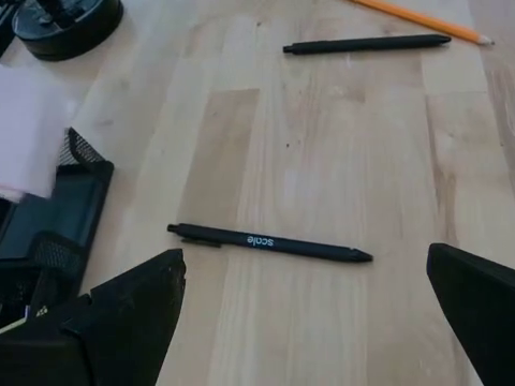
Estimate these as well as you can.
The black pen at pixel x=269, y=243 - right of the hand or not?
(1) No
(2) Yes
(1)

From this vantage point, how far off is the black pen at pixel x=269, y=243?
(1) 0.235m
(2) 0.358m
(1)

